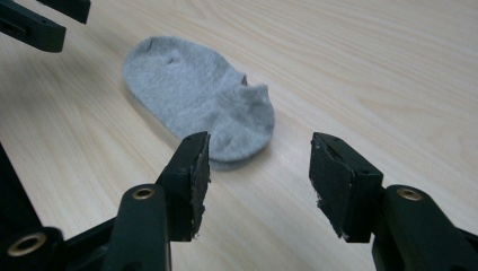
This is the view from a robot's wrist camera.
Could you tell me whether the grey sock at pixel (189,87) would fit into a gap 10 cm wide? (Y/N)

Y

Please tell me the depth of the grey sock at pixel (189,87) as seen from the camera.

21.6 cm

